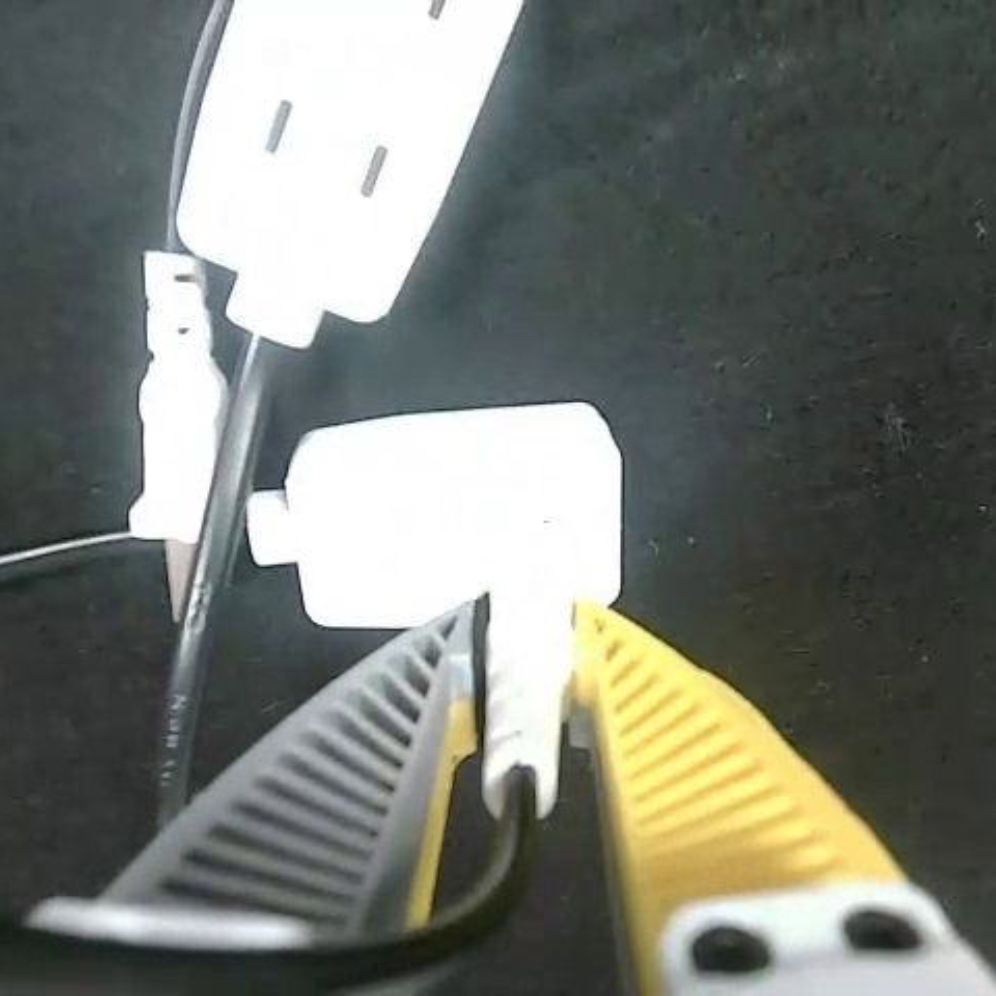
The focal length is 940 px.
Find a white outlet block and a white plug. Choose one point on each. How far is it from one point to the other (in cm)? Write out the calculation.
White outlet block: at (455, 509), depth ≈ 13.8 cm
White plug: at (521, 696), depth ≈ 11.5 cm
Offset across the image ≈ 2.5 cm
Depth offset = 13.8 - 11.5 = 2.3 cm
Distance = √(offset across the image² + depth offset²) = √(2.5² + 2.3²) = 3.4 cm
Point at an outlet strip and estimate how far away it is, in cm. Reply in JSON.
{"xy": [337, 123], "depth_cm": 11.2}
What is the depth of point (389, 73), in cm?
11.1
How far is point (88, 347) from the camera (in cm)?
14.2
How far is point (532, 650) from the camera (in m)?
0.122
